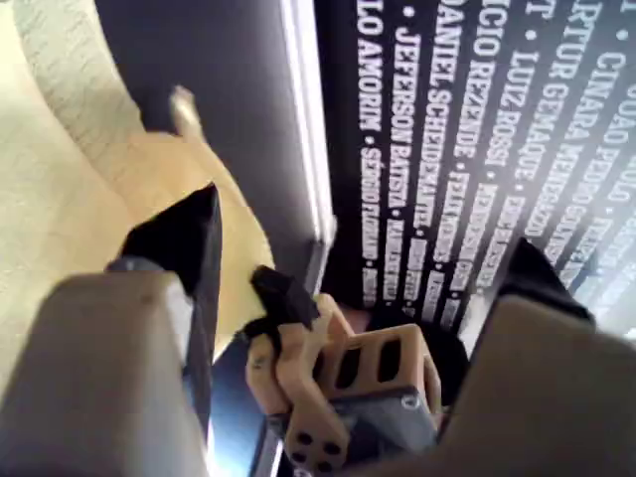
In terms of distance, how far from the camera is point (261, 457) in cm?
66.8

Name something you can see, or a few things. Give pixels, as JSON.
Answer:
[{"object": "cloth", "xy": [50, 210]}]
